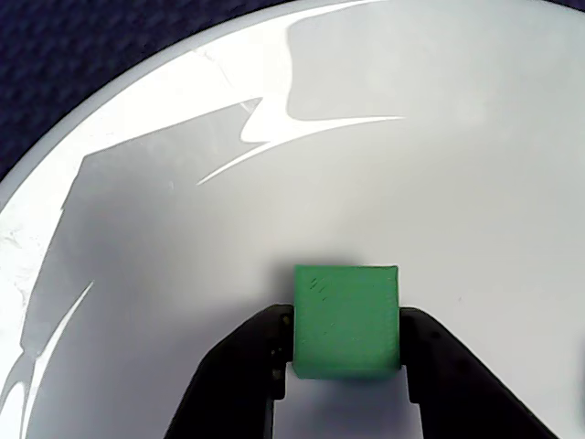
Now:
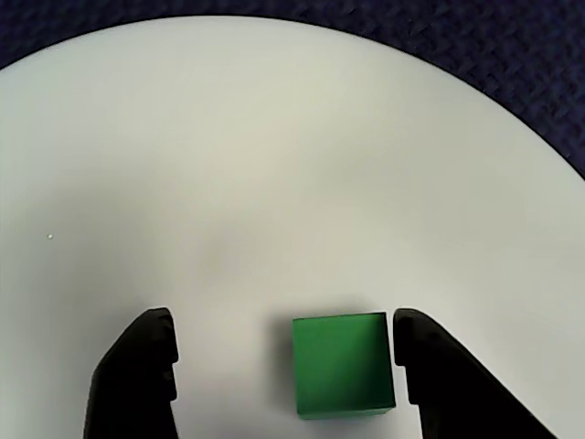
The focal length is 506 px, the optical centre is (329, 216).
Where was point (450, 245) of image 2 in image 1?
out of view
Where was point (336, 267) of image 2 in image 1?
out of view
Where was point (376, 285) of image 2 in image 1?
out of view
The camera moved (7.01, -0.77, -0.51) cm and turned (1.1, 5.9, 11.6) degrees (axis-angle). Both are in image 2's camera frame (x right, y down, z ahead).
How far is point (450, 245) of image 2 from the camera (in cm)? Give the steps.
Match in image 1: out of view, so can't triangulate
Estimated depth ~ 12.6 cm
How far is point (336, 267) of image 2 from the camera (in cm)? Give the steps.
Match in image 1: out of view, so can't triangulate
Estimated depth ~ 12.7 cm
